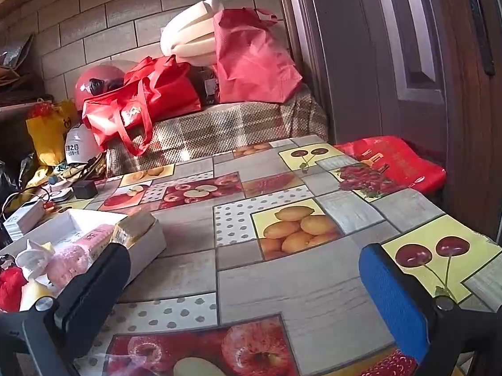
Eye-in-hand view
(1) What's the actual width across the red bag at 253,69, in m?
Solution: ~0.228 metres
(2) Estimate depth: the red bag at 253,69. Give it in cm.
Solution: ~79.7 centimetres
